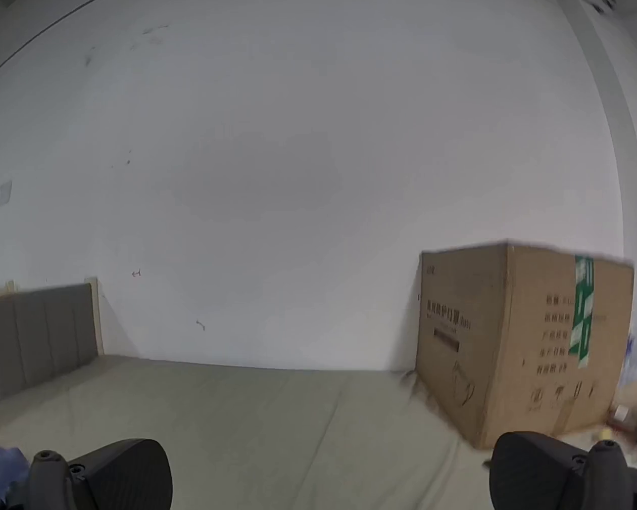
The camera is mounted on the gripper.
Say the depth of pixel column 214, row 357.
113.1 cm
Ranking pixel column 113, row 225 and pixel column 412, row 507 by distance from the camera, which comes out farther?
Pixel column 113, row 225
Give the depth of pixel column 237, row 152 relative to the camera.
117.3 cm
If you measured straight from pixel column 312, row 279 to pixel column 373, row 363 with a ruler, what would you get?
42.7 cm
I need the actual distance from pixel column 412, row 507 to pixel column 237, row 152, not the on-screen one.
131.2 cm
